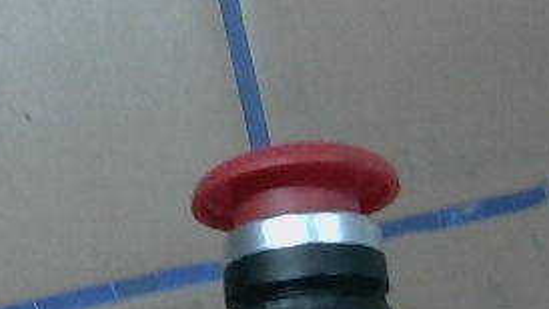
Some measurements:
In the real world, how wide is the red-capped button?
1.2 cm

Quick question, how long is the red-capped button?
3.7 cm

